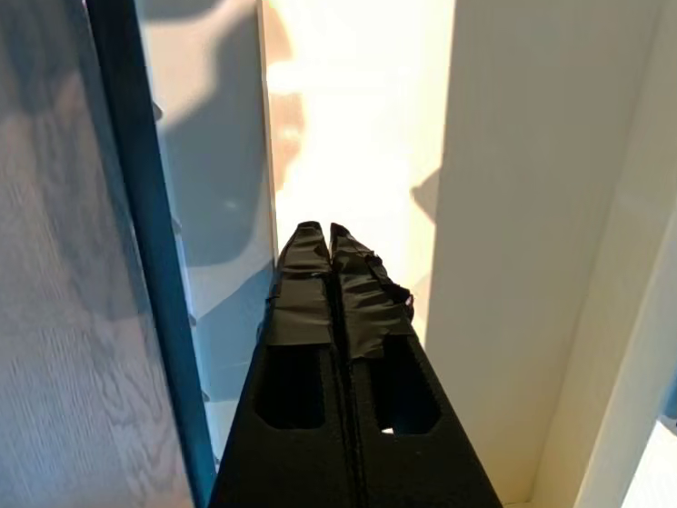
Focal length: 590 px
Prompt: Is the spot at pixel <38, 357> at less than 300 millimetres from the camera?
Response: No

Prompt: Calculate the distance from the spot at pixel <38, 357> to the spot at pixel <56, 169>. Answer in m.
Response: Somewhere around 0.208 metres.

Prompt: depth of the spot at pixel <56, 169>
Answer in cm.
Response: I'd estimate 48.9 centimetres.

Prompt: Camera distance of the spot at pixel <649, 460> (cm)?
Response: Approximately 18.1 centimetres.

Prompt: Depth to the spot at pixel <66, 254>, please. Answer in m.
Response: 0.528 metres, roughly.

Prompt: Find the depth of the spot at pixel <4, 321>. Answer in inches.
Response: About 21.2 inches from the camera.

